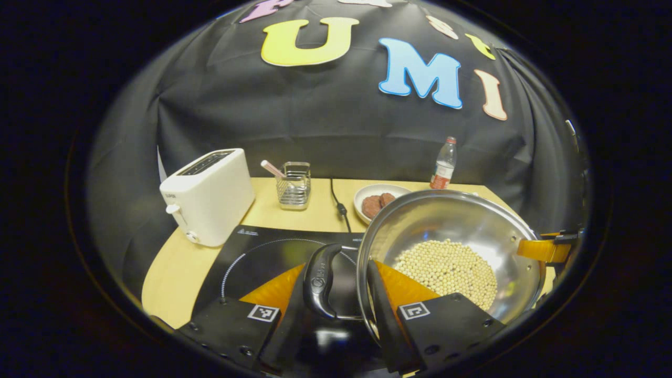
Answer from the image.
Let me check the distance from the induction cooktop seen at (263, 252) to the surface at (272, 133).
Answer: My estimate is 43.8 centimeters.
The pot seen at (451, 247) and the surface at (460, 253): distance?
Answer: Straight line: 2.1 centimeters.
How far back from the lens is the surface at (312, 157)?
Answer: The depth is 57.2 centimeters.
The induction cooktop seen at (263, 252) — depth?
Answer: Approximately 25.1 centimeters.
